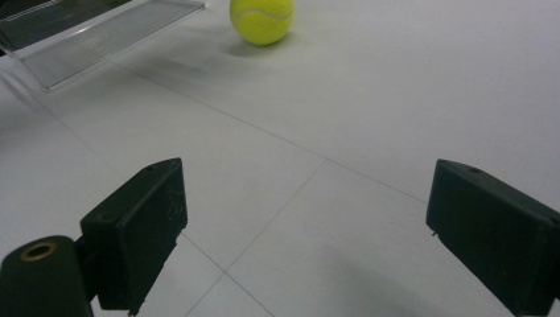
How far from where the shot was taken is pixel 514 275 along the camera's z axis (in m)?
0.066

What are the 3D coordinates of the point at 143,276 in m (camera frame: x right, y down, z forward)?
(-0.033, 0.028, 0.069)

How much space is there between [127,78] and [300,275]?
0.289 metres

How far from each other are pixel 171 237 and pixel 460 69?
0.833ft

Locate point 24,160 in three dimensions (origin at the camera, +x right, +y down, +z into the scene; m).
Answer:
(-0.218, 0.001, 0.244)

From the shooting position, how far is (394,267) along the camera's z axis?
13.7cm

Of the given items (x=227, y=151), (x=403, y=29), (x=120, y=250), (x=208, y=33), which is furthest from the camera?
(x=208, y=33)

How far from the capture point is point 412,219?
0.152 meters

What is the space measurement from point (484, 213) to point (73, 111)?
1.121 feet

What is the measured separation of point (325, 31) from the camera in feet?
1.038

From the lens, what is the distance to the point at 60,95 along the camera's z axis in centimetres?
31.4

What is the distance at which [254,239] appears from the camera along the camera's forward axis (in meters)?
0.159

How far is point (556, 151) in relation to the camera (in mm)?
167

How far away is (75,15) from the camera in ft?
1.488

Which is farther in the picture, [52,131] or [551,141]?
[52,131]

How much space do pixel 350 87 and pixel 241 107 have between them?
94 mm

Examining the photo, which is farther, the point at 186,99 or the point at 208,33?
the point at 208,33
